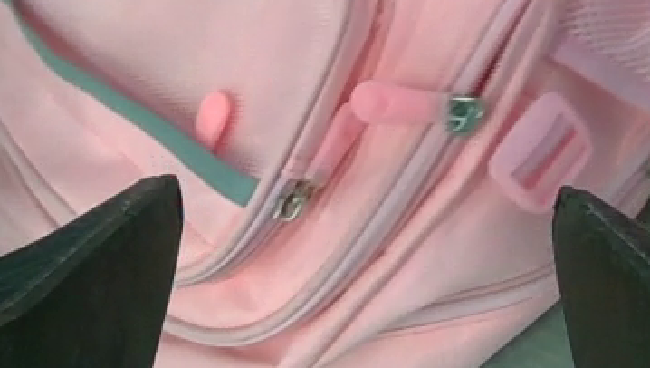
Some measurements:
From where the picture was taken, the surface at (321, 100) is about twenty-five centimetres away.
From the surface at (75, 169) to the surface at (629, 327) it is twenty-seven centimetres.
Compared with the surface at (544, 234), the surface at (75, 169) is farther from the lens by six centimetres.
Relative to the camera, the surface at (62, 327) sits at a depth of ten centimetres.
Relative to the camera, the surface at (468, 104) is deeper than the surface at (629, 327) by fourteen centimetres.
